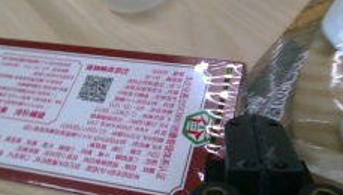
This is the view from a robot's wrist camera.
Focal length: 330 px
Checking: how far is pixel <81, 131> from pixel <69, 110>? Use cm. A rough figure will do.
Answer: Around 1 cm.
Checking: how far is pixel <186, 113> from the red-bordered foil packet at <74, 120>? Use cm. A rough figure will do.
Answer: Around 4 cm.
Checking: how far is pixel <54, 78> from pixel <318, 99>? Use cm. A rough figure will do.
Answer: Around 10 cm.
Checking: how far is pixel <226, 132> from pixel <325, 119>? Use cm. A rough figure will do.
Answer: Around 4 cm.
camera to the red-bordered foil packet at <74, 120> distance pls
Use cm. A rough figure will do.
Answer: I'd say 12 cm.
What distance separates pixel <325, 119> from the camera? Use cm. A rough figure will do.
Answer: The depth is 11 cm.
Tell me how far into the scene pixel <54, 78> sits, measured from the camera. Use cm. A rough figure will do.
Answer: It's 13 cm away.
